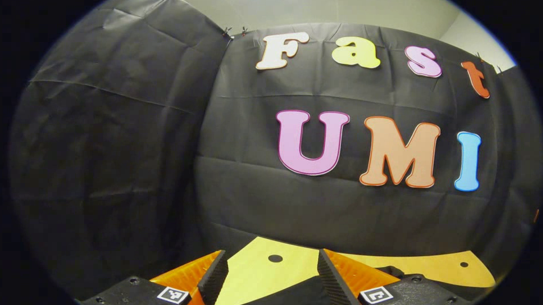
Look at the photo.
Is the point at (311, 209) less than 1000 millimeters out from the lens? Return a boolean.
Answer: true
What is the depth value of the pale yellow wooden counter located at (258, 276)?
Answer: 418 millimeters
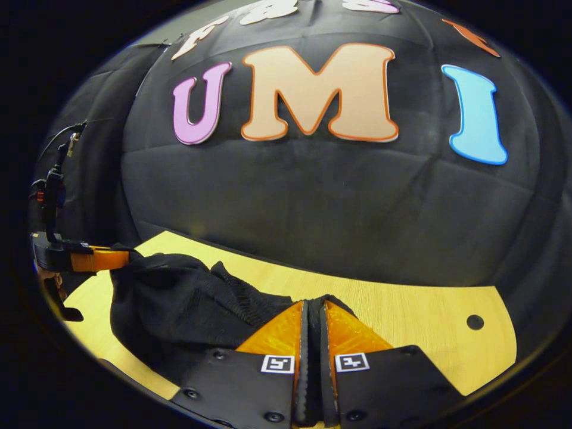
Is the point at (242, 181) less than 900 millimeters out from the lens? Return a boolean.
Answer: true
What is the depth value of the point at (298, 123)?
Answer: 410 millimeters
